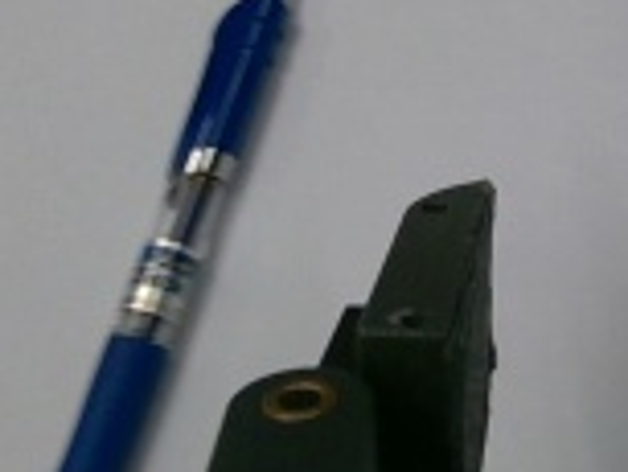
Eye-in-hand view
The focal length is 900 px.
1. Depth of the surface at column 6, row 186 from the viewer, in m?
Depth: 0.23 meters.
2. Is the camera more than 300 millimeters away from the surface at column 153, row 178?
No
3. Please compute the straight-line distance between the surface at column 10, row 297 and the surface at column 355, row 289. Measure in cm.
Looks like 8 centimeters.
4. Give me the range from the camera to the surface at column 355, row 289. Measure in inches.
7 inches from the camera.
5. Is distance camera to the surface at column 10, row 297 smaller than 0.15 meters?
No
